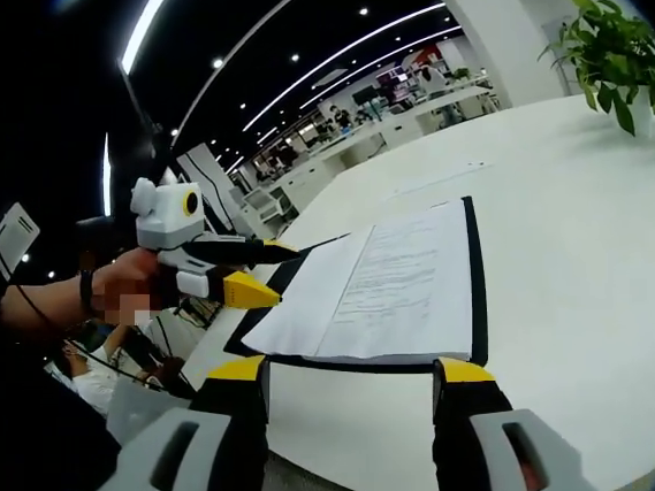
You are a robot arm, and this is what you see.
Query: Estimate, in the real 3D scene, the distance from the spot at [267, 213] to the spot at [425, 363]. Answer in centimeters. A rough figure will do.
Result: 349 cm
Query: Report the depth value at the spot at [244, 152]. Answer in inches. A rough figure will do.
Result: 212 in
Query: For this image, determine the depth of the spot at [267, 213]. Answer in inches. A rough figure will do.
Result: 138 in
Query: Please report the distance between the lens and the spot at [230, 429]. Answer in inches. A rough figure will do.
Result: 2 in
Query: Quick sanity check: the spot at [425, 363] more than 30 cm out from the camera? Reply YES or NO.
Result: NO
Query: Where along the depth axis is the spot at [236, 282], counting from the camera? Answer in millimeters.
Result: 189 mm
